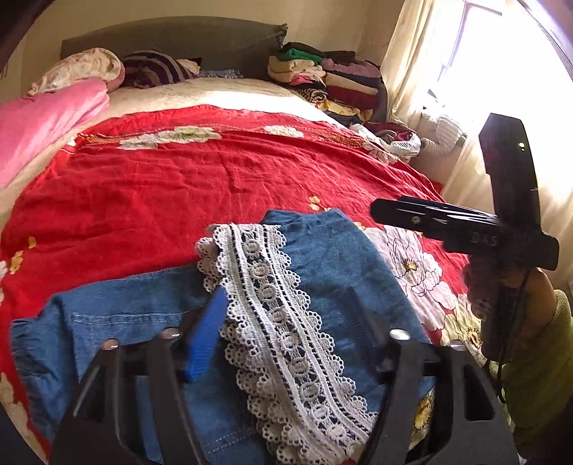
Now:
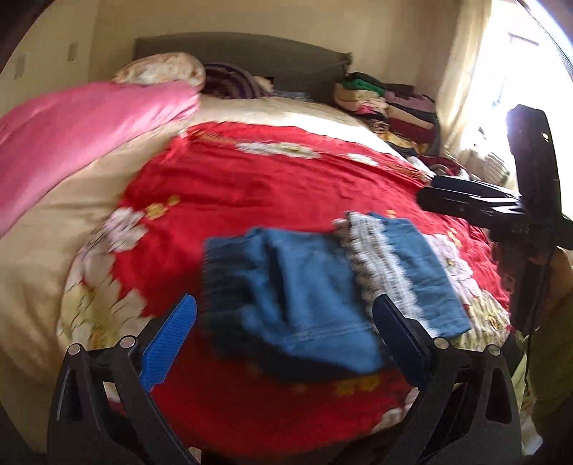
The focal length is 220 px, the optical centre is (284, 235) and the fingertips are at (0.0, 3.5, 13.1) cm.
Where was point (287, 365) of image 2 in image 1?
out of view
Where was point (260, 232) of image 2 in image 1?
[55, 305]
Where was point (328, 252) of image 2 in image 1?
[174, 310]
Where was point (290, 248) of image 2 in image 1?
[95, 325]
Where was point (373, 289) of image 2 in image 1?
[254, 374]
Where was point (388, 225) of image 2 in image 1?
[301, 229]
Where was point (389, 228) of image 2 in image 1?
[302, 236]
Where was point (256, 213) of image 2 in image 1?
[95, 247]
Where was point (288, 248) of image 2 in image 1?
[90, 326]
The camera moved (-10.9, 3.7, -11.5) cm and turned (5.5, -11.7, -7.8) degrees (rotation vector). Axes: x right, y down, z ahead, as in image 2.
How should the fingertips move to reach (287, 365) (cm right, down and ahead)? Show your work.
In image 1: out of view, so can't triangulate
Depth ~ 15.4 cm
Right of the camera ~ 0.2 cm
Down from the camera ~ 10.4 cm
From the fingertips = (right, down, depth) - fingertips = (0.2, 10.4, 15.4) - (0.0, 3.5, 13.1) = (0.2, 6.9, 2.3) cm
Would closing now pinch that exact spot? no
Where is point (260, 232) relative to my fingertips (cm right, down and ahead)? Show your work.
In image 1: (55, 305)
Lens distortion: too large to triangulate
Depth ~ 21.5 cm
Right of the camera = (x - centre x) * depth / focal length = (260 - 284) * 21.5 / 220 = -2.3 cm
Down from the camera = (y - centre y) * depth / focal length = (232 - 235) * 21.5 / 220 = -0.3 cm
From the fingertips = (right, down, depth) - fingertips = (-2.3, -0.3, 21.5) - (0.0, 3.5, 13.1) = (-2.3, -3.8, 8.4) cm
Would closing now pinch that exact spot? no
